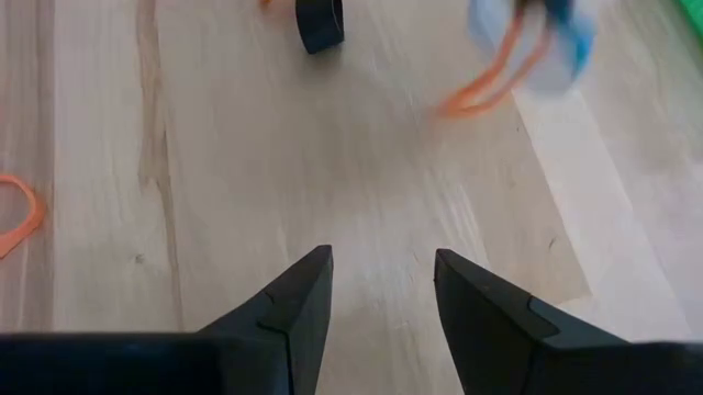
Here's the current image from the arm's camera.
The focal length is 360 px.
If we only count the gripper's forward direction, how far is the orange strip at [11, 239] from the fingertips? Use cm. 3.3 cm
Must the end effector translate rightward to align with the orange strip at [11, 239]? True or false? false
